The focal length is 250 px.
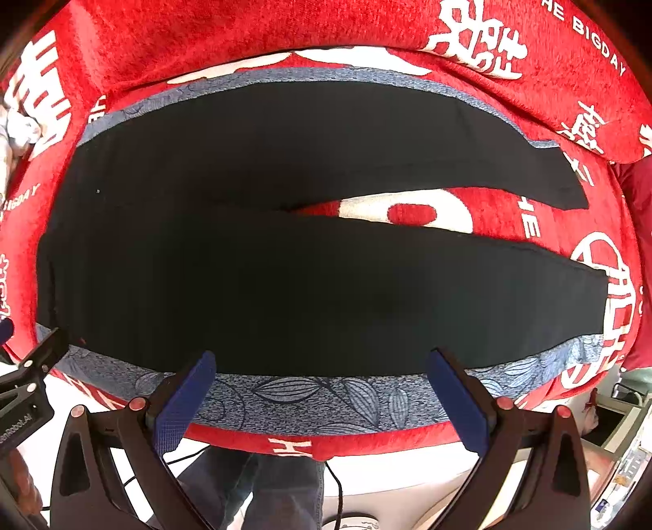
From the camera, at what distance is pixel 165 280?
0.149 meters

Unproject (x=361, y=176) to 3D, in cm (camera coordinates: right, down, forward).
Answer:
(2.8, -7.2, 16.6)

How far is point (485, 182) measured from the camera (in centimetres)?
17.0

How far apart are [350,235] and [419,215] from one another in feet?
0.177

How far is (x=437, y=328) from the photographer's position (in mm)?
151

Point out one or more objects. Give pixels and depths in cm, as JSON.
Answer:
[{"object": "pants", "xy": [326, 294], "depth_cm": 15.2}, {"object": "mat", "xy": [306, 396], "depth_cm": 14.5}]

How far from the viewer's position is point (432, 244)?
0.159 metres

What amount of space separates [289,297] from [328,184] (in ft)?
0.266

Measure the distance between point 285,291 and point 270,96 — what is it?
0.174 metres

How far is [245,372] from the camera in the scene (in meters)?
0.144

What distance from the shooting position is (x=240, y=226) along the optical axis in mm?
156

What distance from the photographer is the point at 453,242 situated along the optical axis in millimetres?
160

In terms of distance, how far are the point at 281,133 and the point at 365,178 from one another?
0.247 feet

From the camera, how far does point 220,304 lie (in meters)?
0.148

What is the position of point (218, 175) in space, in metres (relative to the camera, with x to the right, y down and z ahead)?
(-0.077, -0.077, 0.163)
